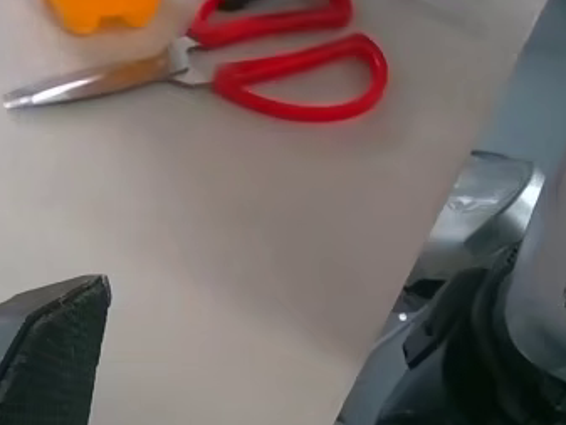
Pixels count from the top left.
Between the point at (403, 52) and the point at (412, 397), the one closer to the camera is the point at (403, 52).
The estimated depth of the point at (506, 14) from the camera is 35.1 cm.
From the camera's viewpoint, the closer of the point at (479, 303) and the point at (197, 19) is the point at (197, 19).
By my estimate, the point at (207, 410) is 20.9 cm from the camera.
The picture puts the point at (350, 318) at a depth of 23.7 cm.
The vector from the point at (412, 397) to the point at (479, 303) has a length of 6.6 cm.
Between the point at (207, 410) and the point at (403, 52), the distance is 19.5 cm.
